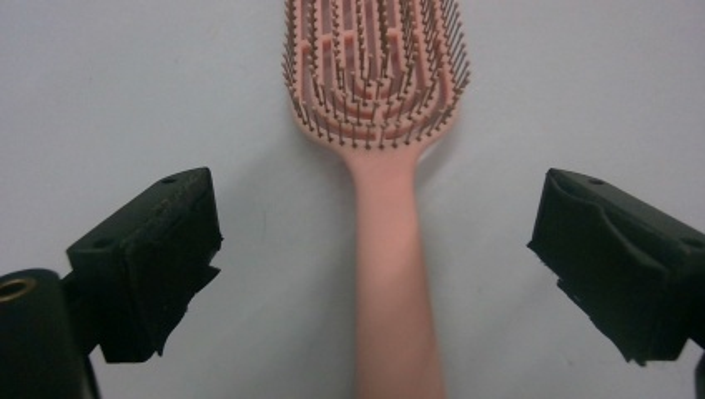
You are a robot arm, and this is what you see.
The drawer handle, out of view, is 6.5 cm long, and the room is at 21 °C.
Find the depth of the spot at pixel (x=98, y=188). Give it in mm. Answer in a sentence.
That's 150 mm.
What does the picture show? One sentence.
A pink hairbrush lies bristles up on a pale surface between two dark gripper fingers.
Depth-wise, the spot at pixel (x=42, y=173) or the spot at pixel (x=438, y=379): which comes first? Answer in a sentence.
It looks like the spot at pixel (x=438, y=379) is nearer.
depth of the spot at pixel (x=544, y=308)
Give it in mm. Tell me briefly.
132 mm.
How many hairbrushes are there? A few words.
Just one
The pink hairbrush at (x=378, y=125) is how far from the camera, in mm? Tell me briefly.
132 mm.
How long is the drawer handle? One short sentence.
The drawer handle is 6.5 cm long.
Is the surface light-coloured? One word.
Yes
